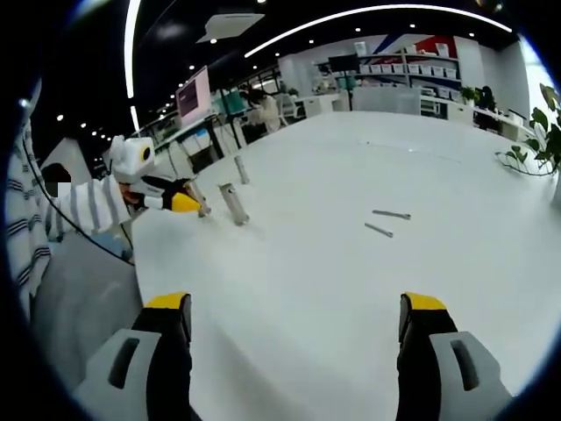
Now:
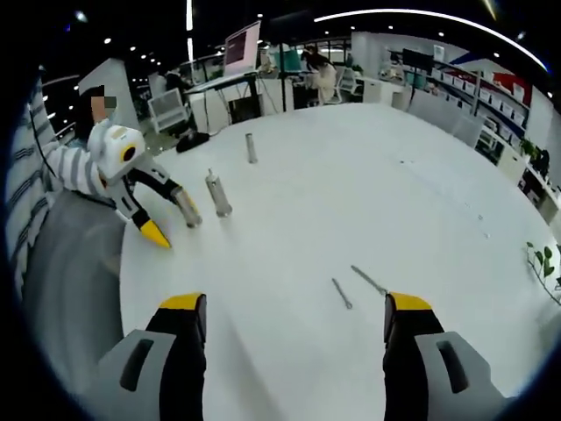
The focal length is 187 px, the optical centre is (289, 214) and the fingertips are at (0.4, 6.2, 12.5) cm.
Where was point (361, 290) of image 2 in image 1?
[392, 222]
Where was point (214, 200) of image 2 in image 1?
[231, 209]
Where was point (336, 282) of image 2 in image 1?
[369, 225]
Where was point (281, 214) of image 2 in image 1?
[294, 204]
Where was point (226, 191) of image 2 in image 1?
[240, 200]
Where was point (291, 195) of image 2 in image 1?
[294, 190]
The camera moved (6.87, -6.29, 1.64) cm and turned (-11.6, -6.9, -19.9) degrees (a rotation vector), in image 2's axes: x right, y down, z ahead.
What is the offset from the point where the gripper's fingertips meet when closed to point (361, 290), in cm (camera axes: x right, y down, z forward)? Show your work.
Same point in image 1: (392, 222)
Lens distortion: significant, but it mostly cancels in the depth
Without the rotation = (392, 222) rotated by (11.6, 6.9, 19.9) degrees = (419, 225)
Shift in y = 225 - 290 = -65 px
Pixels from centre = 225 - 214 = 11 px
Depth = (focal length × move down - pixels from centre × move ahead) / shift = (187 × (-6.29) - 11 × 1.64) / (-65) = (-1176.23 - 18.04) / (-65) = -1194.27 / (-65) = 18.4 cm
Right of the camera ≈ 8.1 cm
Down from the camera ≈ 8.5 cm
Offset = (right, down, depth) - fingertips = (8.1, 8.5, 18.4) - (0.4, 6.2, 12.5) = (7.7, 2.3, 5.9) cm
Is that point where the fingertips would close? no
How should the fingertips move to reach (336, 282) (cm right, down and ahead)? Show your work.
Same point in image 1: (369, 225)
Lens distortion: small
Without the rotation = (369, 225) rotated by (11.6, 6.9, 19.9) degrees = (394, 219)
Shift in y = 219 - 282 = -63 px
Pixels from centre = 219 - 214 = 5 px
Depth = (focal length × move down - pixels from centre × move ahead) / shift = (187 × (-6.29) - 5 × 1.64) / (-63) = (-1176.23 - 8.2) / (-63) = -1184.43 / (-63) = 18.8 cm
Right of the camera ≈ 5.1 cm
Down from the camera ≈ 7.5 cm
Offset = (right, down, depth) - fingertips = (5.1, 7.5, 18.8) - (0.4, 6.2, 12.5) = (4.7, 1.3, 6.3) cm
Is that point where the fingertips would close? no
